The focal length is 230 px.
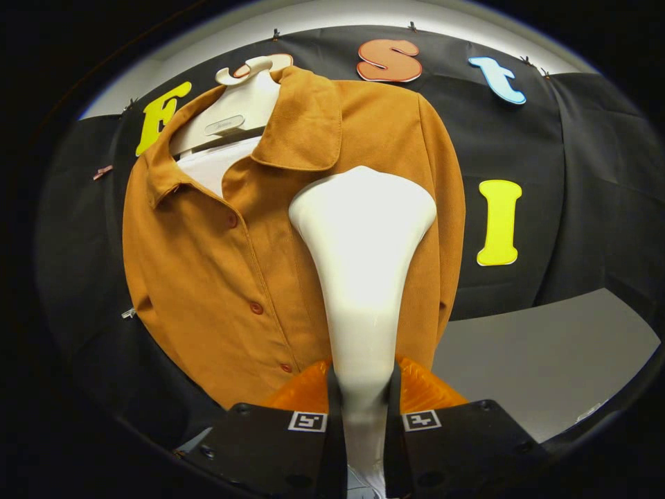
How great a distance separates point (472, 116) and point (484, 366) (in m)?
0.729

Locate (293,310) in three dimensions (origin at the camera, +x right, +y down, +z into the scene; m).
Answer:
(-0.038, 0.065, 0.205)

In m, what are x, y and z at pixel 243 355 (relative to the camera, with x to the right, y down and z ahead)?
(-0.114, 0.144, 0.235)

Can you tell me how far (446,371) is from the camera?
0.225 metres

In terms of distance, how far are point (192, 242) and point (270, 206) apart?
0.099 m

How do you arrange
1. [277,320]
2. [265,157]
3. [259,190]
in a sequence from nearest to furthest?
[265,157] → [259,190] → [277,320]

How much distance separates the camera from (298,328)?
0.210 metres

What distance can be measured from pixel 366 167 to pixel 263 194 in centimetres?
8.6

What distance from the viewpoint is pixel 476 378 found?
196 mm

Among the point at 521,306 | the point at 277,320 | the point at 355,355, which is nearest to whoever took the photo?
the point at 355,355

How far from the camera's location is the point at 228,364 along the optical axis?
0.793 feet

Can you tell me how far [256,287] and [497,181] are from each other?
70.5cm

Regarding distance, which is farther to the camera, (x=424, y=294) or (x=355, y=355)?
(x=424, y=294)

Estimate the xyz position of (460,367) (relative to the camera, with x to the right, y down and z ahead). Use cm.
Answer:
(16.1, 17.8, 22.2)

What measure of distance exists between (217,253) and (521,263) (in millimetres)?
870

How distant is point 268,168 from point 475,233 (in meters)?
0.640

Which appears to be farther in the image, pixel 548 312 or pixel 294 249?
pixel 548 312

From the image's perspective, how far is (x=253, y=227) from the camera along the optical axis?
189mm

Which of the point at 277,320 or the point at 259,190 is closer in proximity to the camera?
the point at 259,190

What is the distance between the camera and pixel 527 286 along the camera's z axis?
0.621 m

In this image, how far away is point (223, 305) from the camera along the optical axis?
0.712 feet

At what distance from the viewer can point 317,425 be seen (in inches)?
2.26

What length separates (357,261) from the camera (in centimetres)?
11.9
